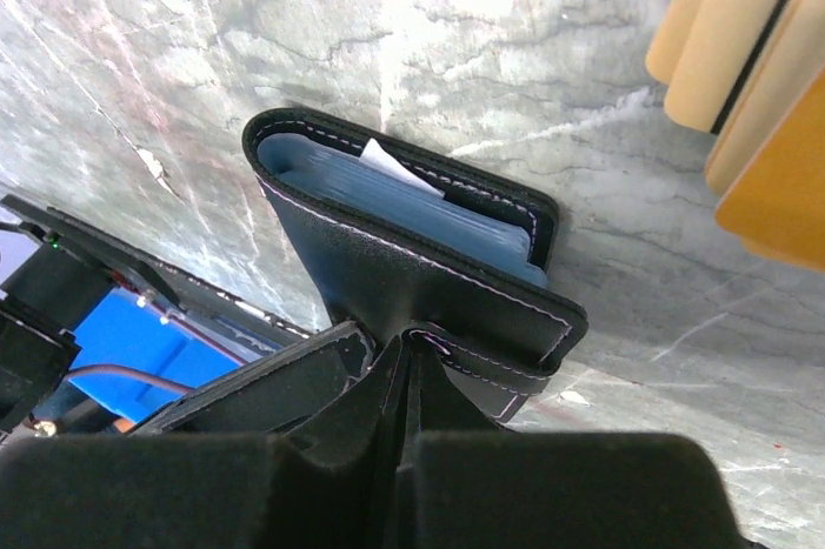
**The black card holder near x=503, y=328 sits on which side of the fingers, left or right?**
right

